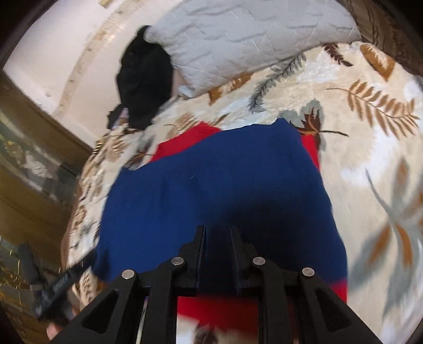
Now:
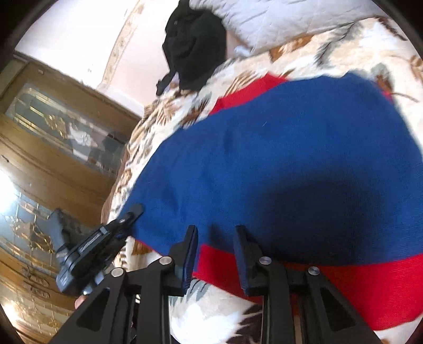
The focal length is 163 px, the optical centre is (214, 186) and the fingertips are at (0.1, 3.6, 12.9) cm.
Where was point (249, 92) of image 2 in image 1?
[185, 140]
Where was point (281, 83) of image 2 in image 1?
[212, 134]
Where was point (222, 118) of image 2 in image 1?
[161, 166]
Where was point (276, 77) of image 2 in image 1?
[209, 126]
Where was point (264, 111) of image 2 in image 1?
[197, 162]
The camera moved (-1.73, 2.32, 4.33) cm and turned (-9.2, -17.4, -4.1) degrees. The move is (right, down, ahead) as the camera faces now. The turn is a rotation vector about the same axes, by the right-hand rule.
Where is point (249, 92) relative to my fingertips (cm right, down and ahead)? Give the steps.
In image 1: (185, 140)
Lens distortion: too large to triangulate
Depth ≈ 22.4 cm
Right of the camera ≈ 5.7 cm
Down from the camera ≈ -15.0 cm
Offset = (right, down, depth) - fingertips = (5.7, -15.0, 22.4) - (0.1, 3.6, 12.9) = (5.6, -18.6, 9.5) cm
Between the fingers? no
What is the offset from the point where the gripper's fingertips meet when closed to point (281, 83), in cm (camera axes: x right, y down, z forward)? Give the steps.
In image 1: (212, 134)
Lens distortion: too large to triangulate
Depth ≈ 17.9 cm
Right of the camera ≈ 9.3 cm
Down from the camera ≈ -14.3 cm
Offset = (right, down, depth) - fingertips = (9.3, -14.3, 17.9) - (0.1, 3.6, 12.9) = (9.2, -17.9, 5.0) cm
Between the fingers? no
